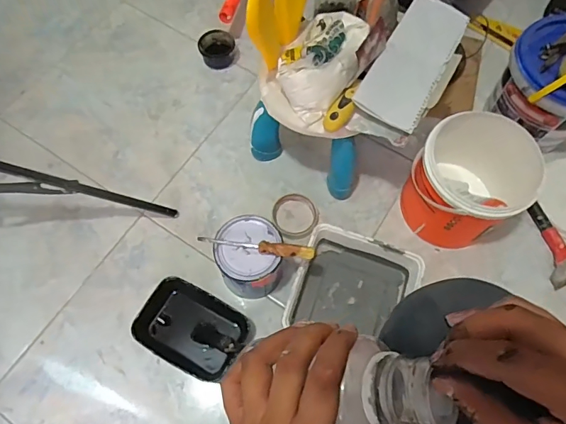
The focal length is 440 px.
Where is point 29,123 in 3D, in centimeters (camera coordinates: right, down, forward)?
(-52.7, -18.4, 92.2)

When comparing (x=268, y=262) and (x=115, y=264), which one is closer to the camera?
(x=268, y=262)

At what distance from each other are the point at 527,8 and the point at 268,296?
0.96 meters

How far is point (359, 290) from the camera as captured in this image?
0.80 meters

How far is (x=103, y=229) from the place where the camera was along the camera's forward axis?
83.4 cm

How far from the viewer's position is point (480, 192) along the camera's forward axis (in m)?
0.87

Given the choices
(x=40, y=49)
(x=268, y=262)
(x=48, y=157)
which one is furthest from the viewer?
(x=40, y=49)

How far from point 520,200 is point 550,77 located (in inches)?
8.35

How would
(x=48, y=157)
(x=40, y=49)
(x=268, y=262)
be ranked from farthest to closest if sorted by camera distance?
(x=40, y=49) > (x=48, y=157) > (x=268, y=262)

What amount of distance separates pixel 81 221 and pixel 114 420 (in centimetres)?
35.4

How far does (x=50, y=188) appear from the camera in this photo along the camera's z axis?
27.47 inches

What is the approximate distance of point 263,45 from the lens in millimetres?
628

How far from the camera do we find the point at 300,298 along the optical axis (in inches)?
30.99

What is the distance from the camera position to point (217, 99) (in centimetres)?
94.6

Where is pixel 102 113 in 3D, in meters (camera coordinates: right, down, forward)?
(-0.378, -0.207, 0.929)

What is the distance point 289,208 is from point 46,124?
0.54 m

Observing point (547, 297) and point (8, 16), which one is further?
point (8, 16)

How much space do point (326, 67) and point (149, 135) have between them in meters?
0.44

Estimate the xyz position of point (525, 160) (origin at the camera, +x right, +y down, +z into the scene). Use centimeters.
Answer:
(40.3, -8.5, 73.6)

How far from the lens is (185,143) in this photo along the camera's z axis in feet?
2.95

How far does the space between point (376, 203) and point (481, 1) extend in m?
0.64

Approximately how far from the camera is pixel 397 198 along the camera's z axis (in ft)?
2.83
